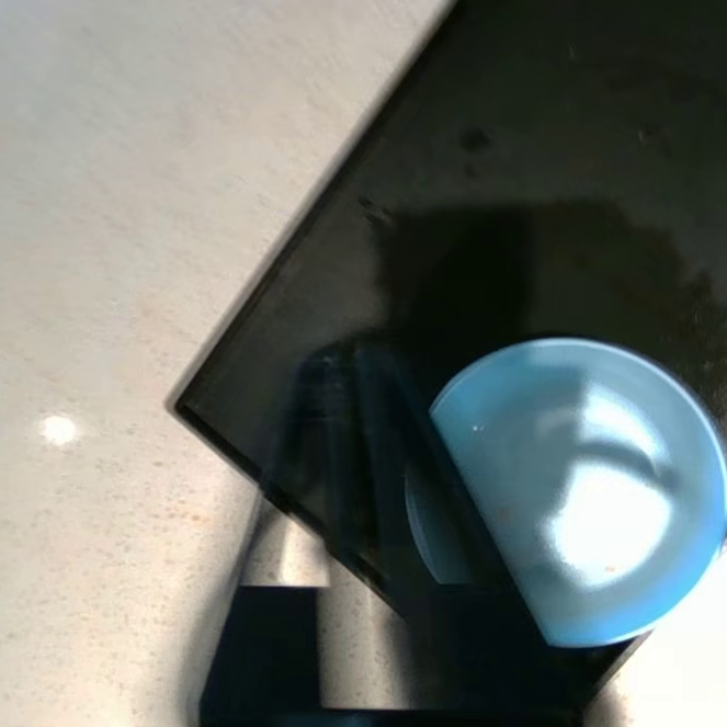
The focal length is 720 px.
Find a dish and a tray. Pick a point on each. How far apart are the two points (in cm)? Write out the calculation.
Dish: pixel (595, 481), depth ≈ 31.9 cm
Tray: pixel (571, 133), depth ≈ 33.9 cm
Offset in the image plane ≈ 16.4 cm
Depth offset = 33.9 - 31.9 = 2.0 cm
Distance = sqrt(offset in the image plane^2 + depth offset^2) = sqrt(16.4^2 + 2.0^2) = 16.5 cm
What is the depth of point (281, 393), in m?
0.377
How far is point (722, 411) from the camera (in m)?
0.312
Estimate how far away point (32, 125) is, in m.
0.447
